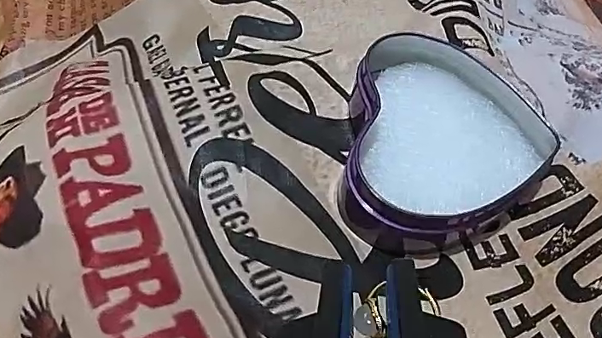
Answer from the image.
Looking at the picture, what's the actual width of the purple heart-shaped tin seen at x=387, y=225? Roughly 0.09m.
